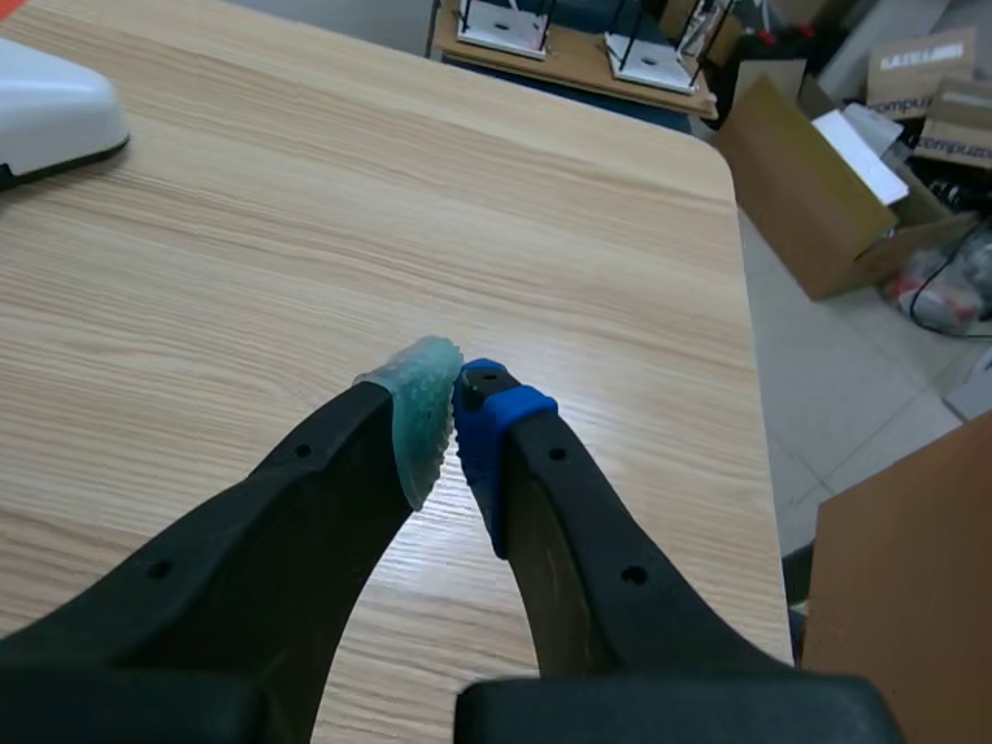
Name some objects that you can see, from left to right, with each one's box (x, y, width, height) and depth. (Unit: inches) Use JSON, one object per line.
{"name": "white plastic device", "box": [0, 39, 129, 149], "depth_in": 12.4}
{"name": "small wooden table", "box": [0, 0, 789, 742], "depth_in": 14.4}
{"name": "small wooden table", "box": [428, 0, 288, 119], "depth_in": 42.3}
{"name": "white metal bracket", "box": [457, 0, 92, 60], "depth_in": 41.6}
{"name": "white metal bracket", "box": [606, 33, 92, 62], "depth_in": 43.6}
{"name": "brown cardboard box", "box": [713, 78, 262, 221], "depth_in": 58.9}
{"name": "brown cardboard box", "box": [866, 28, 110, 91], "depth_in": 65.3}
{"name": "clear plastic bag", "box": [884, 251, 99, 84], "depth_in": 63.7}
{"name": "brown cardboard box", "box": [914, 79, 78, 90], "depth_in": 61.8}

